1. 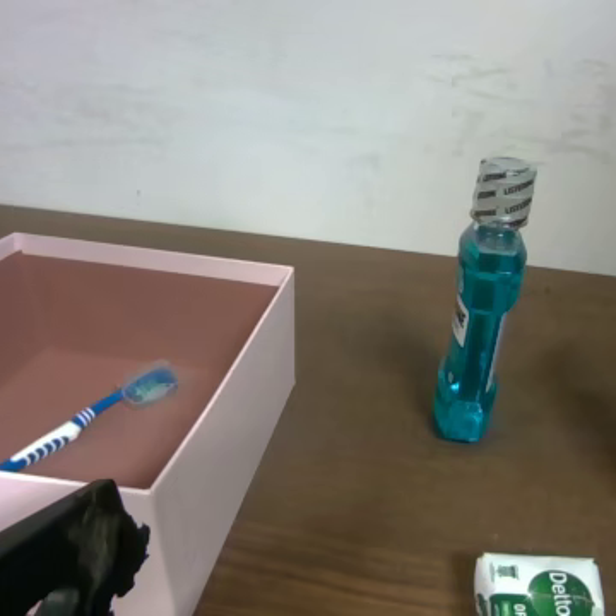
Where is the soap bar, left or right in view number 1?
right
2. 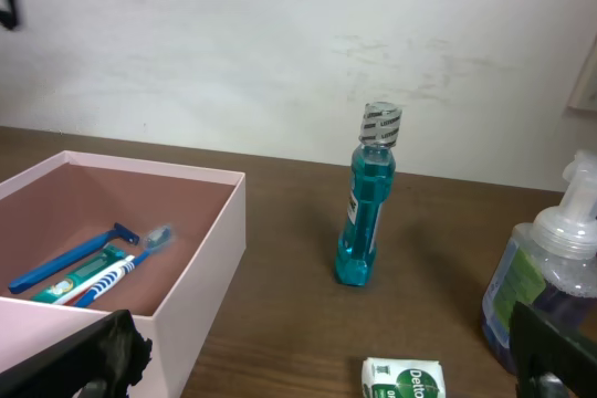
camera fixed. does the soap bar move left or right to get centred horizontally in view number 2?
left
